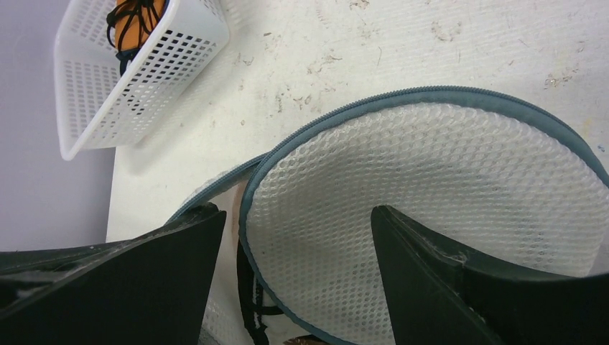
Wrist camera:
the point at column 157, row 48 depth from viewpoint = 13.6 in
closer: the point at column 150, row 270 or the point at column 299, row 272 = the point at column 150, row 270
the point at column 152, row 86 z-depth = 16.1 in
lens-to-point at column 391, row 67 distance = 10.8 in
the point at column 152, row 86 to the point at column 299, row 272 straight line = 14.3 in
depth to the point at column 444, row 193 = 4.8 in
